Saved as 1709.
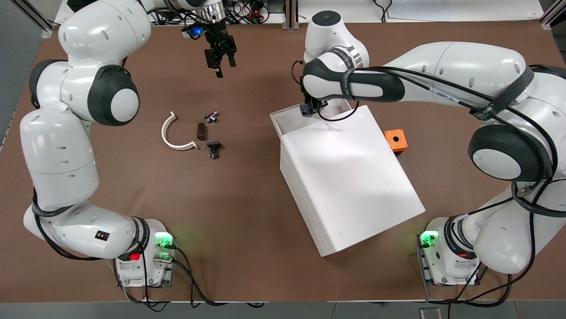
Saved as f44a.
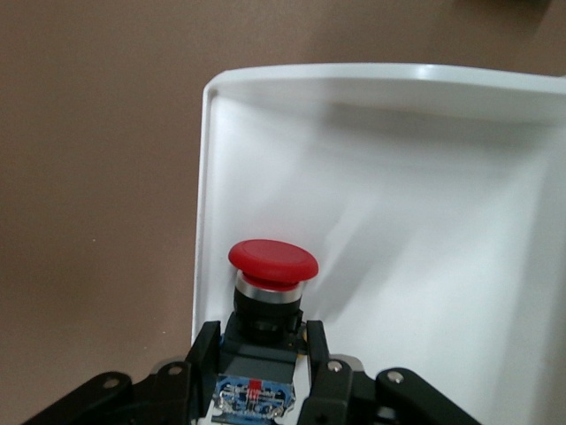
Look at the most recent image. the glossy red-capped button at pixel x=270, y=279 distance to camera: 14 centimetres
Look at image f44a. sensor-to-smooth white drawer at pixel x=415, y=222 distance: 19 centimetres
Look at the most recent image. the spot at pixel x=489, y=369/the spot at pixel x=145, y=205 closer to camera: The spot at pixel x=489, y=369
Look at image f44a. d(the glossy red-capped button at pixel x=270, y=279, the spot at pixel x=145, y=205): 21 centimetres
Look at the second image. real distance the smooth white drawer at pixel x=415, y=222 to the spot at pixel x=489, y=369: 10 centimetres
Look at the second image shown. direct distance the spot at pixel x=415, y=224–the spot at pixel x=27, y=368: 38 centimetres
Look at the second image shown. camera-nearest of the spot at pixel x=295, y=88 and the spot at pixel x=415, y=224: The spot at pixel x=295, y=88
